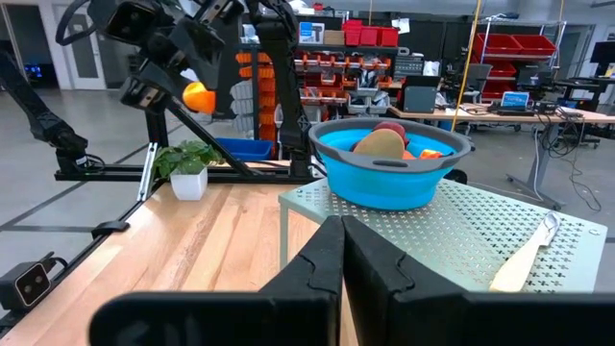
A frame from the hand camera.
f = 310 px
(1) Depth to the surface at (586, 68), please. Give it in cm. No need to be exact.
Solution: Depth: 467 cm.
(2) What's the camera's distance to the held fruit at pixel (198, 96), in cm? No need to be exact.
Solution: 32 cm, roughly.
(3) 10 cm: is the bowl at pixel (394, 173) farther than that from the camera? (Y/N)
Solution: Y.
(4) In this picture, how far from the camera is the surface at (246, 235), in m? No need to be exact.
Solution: The surface at (246, 235) sits about 0.60 m away.
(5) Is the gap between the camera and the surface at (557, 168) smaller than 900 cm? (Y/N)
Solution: Y.
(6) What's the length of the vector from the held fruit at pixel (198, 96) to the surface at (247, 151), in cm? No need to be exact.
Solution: 238 cm
